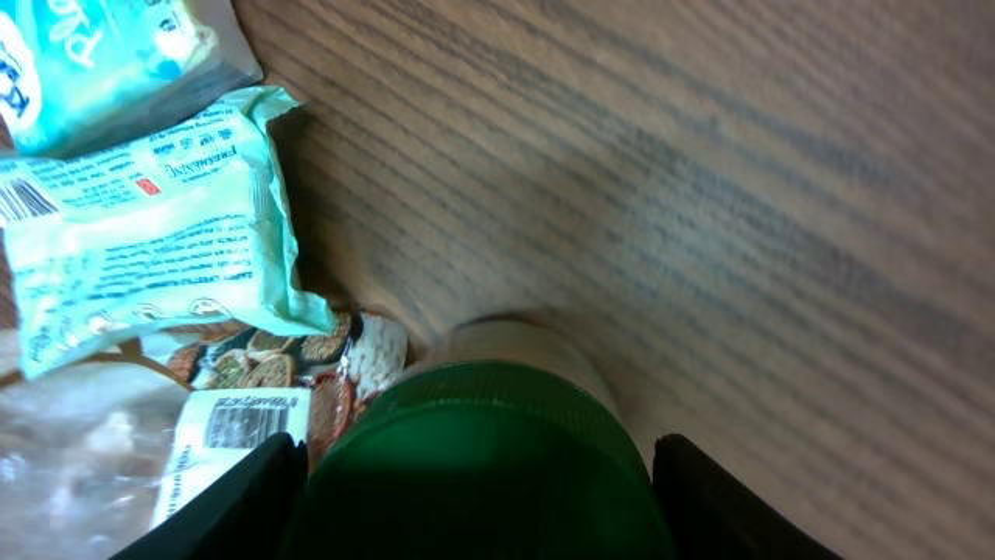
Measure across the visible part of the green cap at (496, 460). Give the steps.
Actual span ≈ 5.3 cm
Edges: (324, 460), (641, 460)
Apparent span = 641 - 324 = 317 px
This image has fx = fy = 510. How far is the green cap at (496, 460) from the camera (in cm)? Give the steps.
Depth = focal length · actual span / apparent span = 510 · 5.3 / 317 = 8.5 cm
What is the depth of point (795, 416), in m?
0.151
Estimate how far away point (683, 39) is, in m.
0.150
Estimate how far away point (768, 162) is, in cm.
14.8
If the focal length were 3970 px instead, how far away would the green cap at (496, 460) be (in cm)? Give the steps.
Depth = focal length · actual span / apparent span = 3970 · 5.3 / 317 = 66.4 cm
